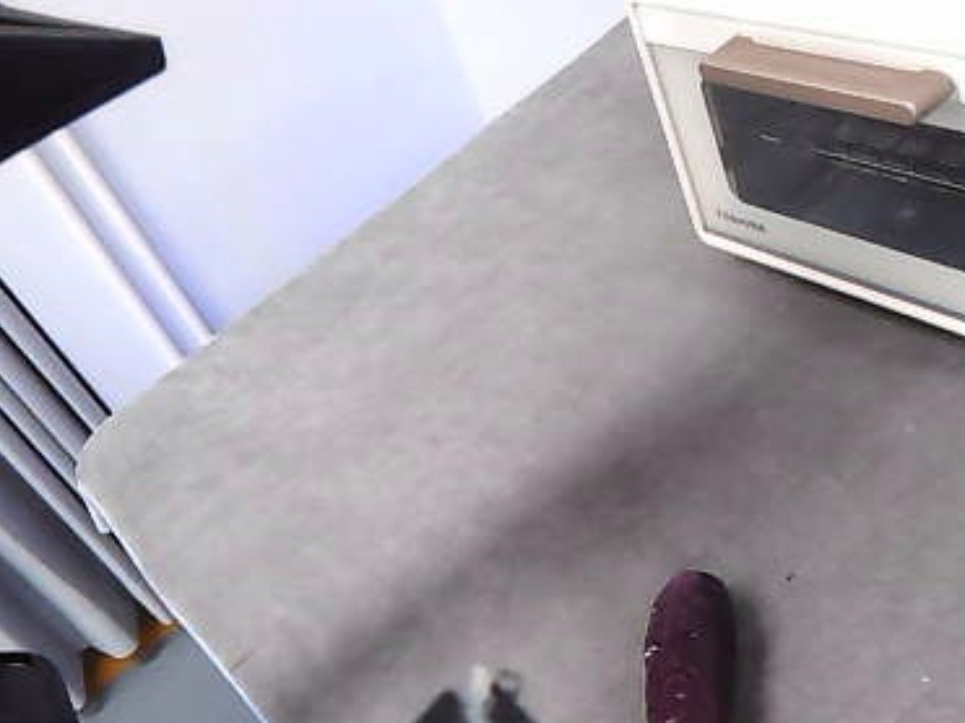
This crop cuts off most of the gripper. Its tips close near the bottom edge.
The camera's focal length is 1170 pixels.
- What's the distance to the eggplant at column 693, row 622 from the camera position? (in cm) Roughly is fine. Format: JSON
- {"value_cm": 56}
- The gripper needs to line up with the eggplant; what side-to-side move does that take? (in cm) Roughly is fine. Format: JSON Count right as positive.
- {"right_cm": 10}
